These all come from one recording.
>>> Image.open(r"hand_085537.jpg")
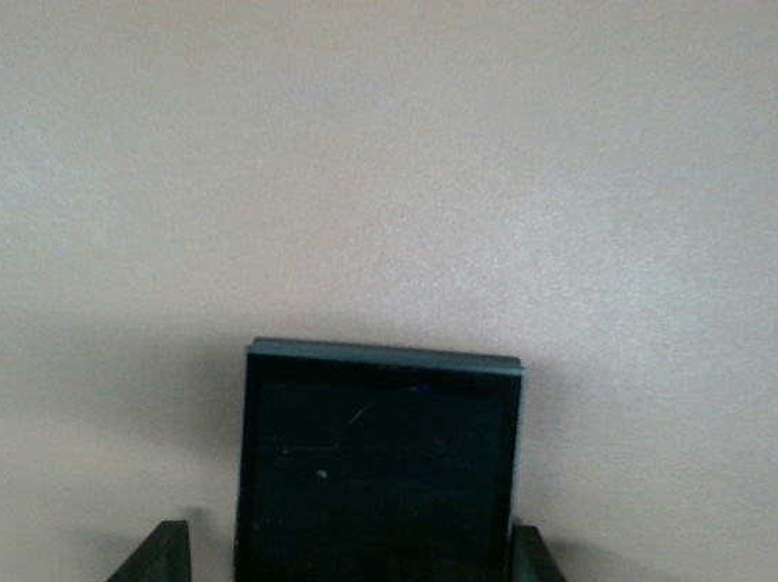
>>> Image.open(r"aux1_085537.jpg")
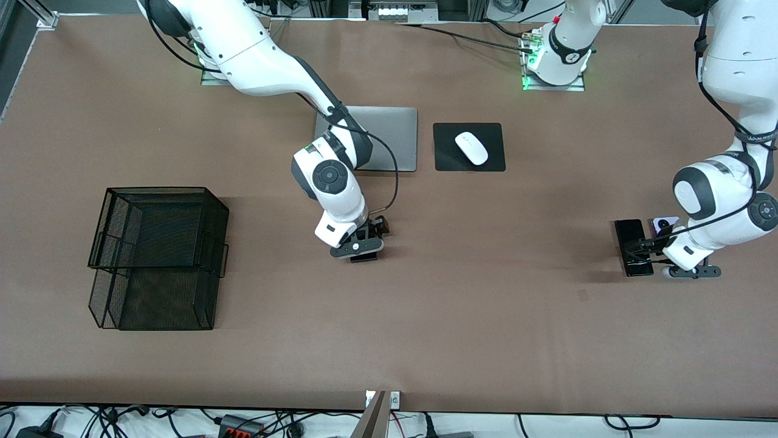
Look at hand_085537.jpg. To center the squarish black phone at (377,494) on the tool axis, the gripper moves 0.7 cm right and 2.4 cm up.
